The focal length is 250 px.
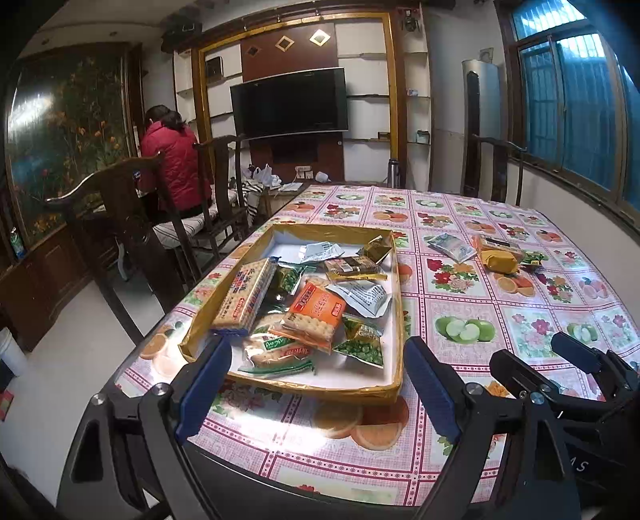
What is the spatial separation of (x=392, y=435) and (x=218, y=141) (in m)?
1.383

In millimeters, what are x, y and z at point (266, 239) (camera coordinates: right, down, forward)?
(-91, -56, 439)

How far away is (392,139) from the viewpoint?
208.1 cm

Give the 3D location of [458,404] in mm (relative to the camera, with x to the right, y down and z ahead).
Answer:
(45, 43, 61)

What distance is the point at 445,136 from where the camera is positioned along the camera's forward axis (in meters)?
1.869

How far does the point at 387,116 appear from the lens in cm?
200.2

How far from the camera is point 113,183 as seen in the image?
0.424 meters

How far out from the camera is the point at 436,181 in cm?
211.7

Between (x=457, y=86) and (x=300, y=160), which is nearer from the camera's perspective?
(x=457, y=86)

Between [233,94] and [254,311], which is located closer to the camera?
[254,311]

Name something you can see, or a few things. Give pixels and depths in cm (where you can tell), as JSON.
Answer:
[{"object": "white-blue packet", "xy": [450, 246], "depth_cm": 41.0}, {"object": "red jacket", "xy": [171, 168], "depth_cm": 109.0}, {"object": "TV", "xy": [289, 104], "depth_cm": 203.1}, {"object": "yellow packet", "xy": [498, 260], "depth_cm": 34.3}, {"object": "yellow cardboard tray", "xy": [394, 320]}, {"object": "long cracker pack", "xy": [243, 296], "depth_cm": 28.2}]

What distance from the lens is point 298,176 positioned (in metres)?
2.560

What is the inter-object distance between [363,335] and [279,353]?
0.085 metres

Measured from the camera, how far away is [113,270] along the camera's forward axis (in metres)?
1.930

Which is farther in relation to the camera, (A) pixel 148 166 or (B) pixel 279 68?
(B) pixel 279 68

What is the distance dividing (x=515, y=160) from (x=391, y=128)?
1.221m

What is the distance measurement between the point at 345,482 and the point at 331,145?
2.606m

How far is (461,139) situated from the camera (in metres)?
1.823
